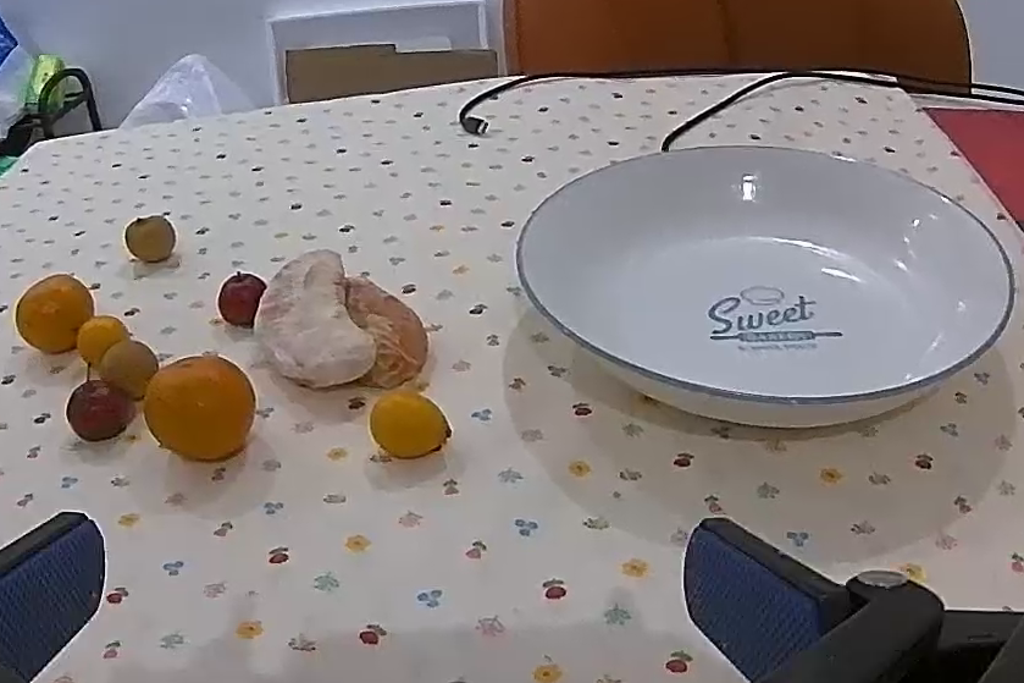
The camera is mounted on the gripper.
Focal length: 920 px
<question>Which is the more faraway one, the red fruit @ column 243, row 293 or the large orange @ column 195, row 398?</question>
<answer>red fruit</answer>
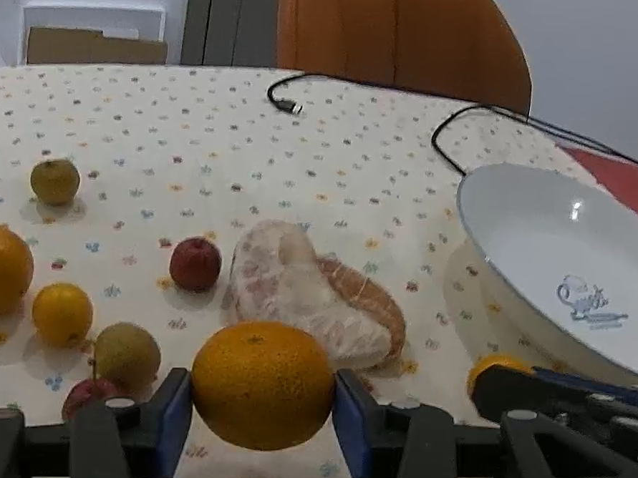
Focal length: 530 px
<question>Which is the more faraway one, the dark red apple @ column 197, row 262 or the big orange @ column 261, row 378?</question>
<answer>dark red apple</answer>
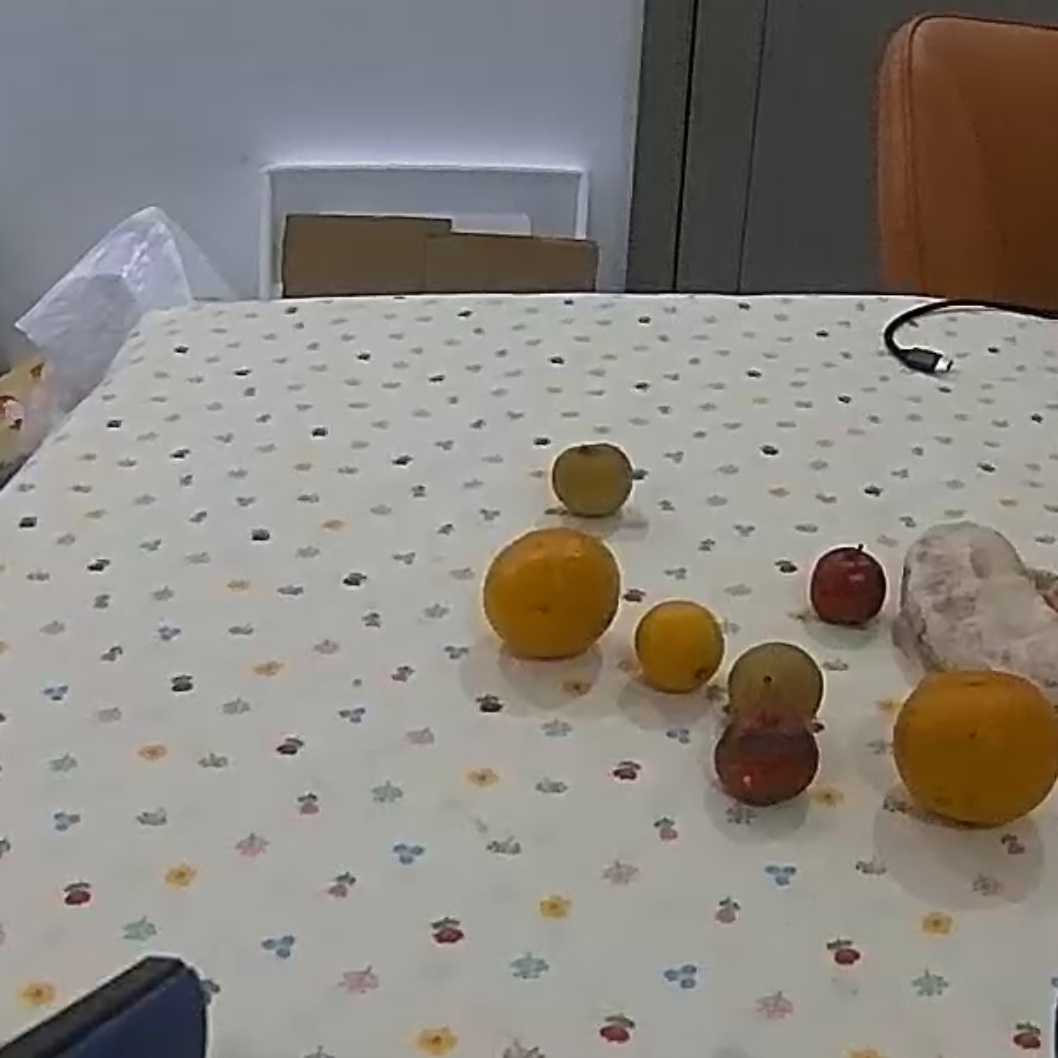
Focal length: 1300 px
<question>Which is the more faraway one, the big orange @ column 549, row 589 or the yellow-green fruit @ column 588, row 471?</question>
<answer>yellow-green fruit</answer>
